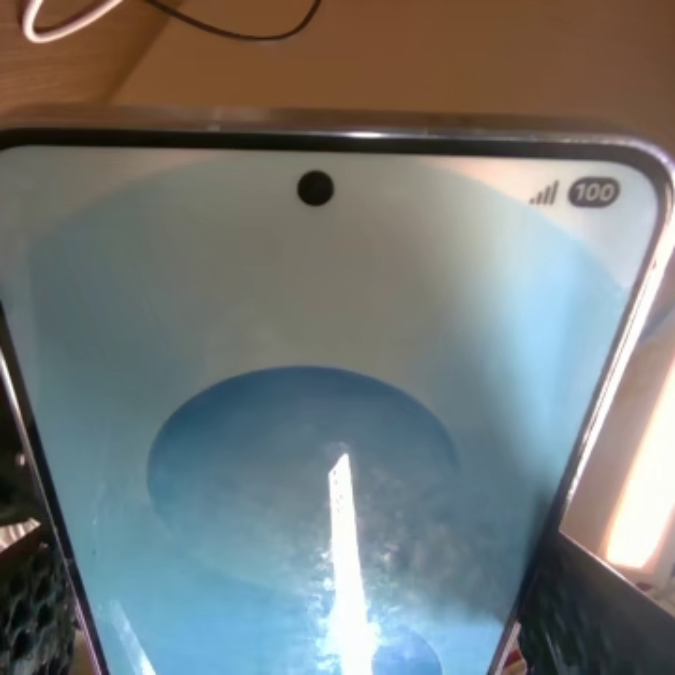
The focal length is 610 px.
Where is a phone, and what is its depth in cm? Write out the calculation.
Pixel: (319, 308)
Edges: (10, 394), (610, 394)
Size in pixels = 610 - 10 = 600 px
True size ≈ 7.0 cm
Distance from the camera = focal length * true size / size in pixels = 610 * 7.0 / 600 = 7.1 cm
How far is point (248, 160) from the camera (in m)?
0.057
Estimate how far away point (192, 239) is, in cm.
6.1
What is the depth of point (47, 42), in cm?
53.4
